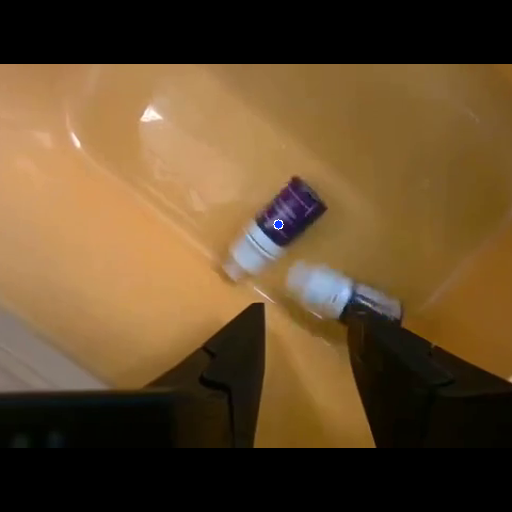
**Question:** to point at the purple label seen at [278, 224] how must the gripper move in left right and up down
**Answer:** left: 10 mm, up: 20 mm

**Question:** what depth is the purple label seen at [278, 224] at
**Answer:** around 135 mm

